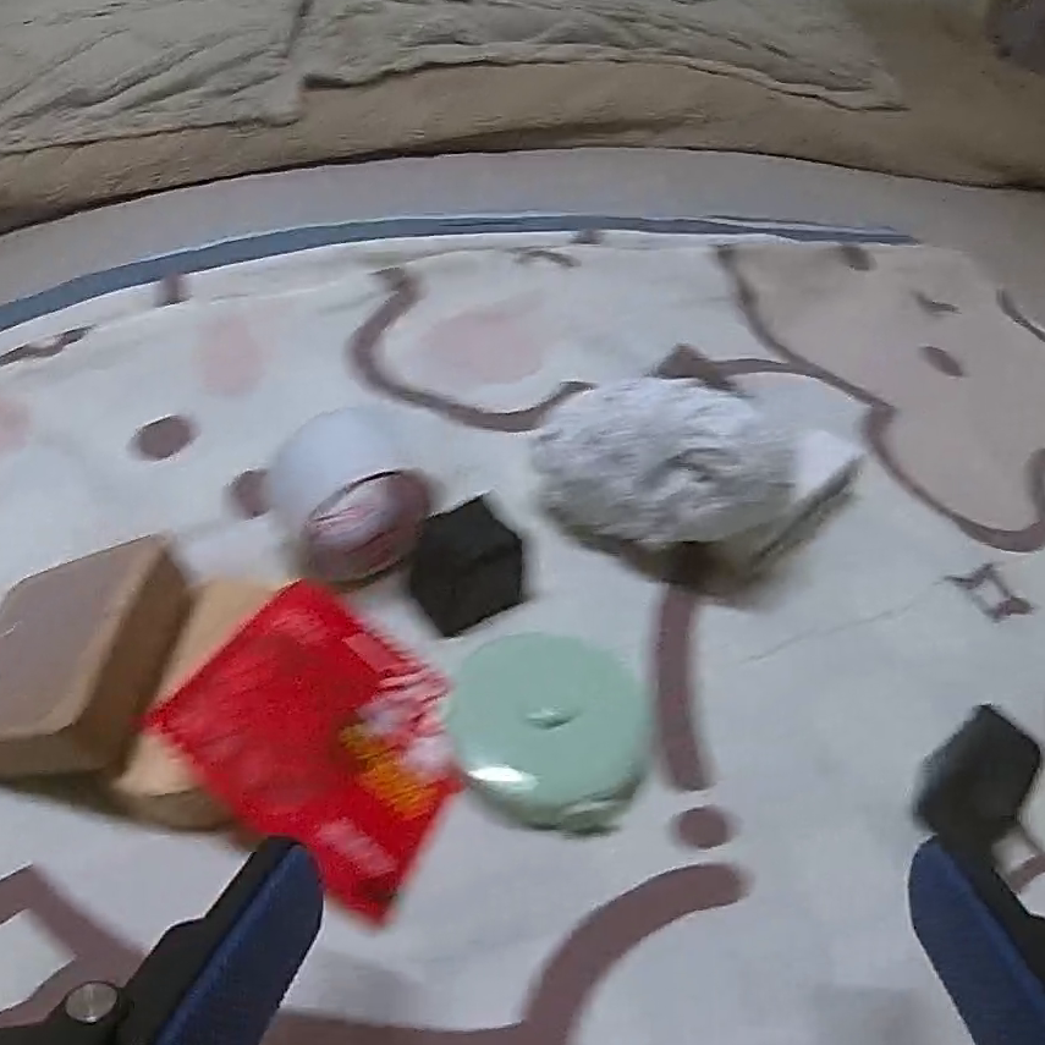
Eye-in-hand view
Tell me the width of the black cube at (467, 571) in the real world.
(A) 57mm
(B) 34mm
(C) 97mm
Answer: B
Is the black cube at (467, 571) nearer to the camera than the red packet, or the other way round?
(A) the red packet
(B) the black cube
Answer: A
